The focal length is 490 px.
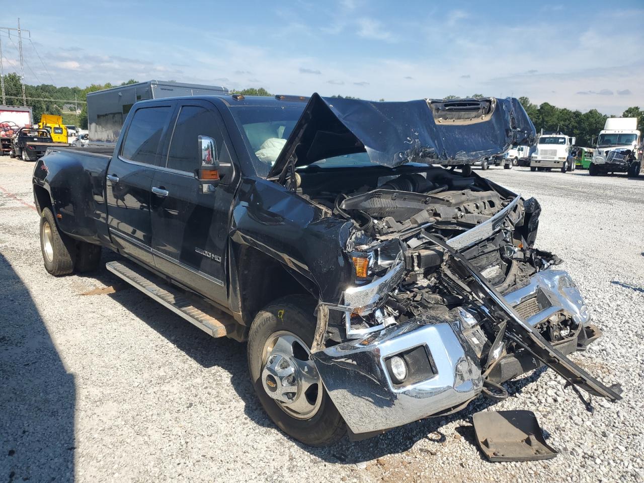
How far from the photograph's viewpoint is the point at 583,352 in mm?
4125

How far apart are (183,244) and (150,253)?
0.66 meters

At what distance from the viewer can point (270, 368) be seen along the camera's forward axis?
297 centimetres

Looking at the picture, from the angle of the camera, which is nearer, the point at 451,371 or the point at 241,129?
the point at 451,371

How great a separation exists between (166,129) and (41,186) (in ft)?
9.35

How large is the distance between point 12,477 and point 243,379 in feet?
5.13

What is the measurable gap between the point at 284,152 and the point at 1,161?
95.5ft

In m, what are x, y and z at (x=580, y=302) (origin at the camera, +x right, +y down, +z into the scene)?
(1.83, 0.43, 3.50)

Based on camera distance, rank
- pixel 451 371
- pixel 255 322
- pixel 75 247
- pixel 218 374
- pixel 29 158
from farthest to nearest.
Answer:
pixel 29 158 → pixel 75 247 → pixel 218 374 → pixel 255 322 → pixel 451 371

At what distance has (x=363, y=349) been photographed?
2391 mm

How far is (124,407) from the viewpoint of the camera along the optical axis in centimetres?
343

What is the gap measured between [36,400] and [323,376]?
90.8 inches

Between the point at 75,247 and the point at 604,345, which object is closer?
the point at 604,345

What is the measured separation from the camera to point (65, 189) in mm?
5578

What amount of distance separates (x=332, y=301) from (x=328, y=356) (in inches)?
10.9

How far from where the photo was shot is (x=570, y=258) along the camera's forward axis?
7305 millimetres

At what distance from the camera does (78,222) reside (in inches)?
216

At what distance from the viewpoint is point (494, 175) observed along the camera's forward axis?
1006 inches

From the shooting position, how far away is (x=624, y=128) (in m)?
29.7

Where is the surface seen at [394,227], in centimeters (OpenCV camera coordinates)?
(44, -8, 297)

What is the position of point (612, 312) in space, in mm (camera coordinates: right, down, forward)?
(2996, 729, 5102)

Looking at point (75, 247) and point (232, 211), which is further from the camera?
point (75, 247)

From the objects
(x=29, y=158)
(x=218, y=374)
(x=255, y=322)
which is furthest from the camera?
(x=29, y=158)
